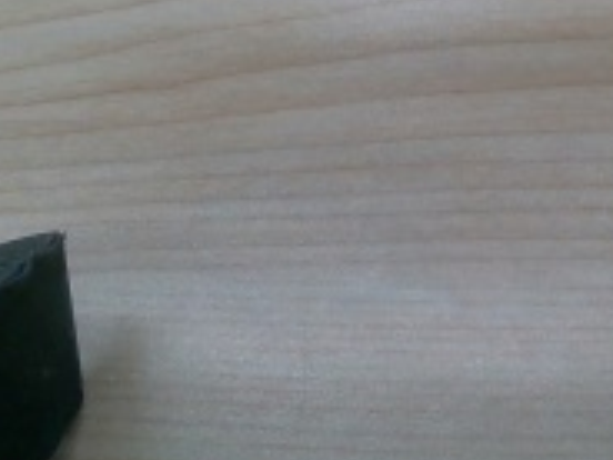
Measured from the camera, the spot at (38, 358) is 7.9 centimeters away.
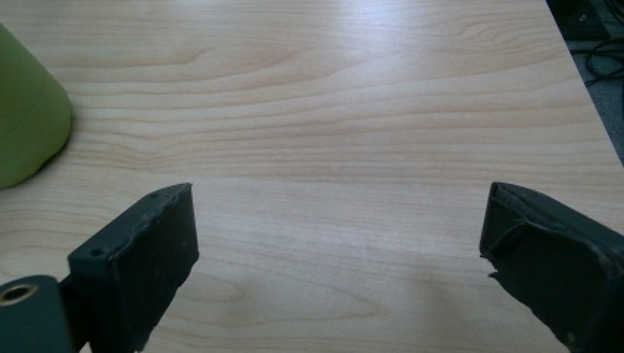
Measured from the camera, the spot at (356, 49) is 18.1 centimeters away.
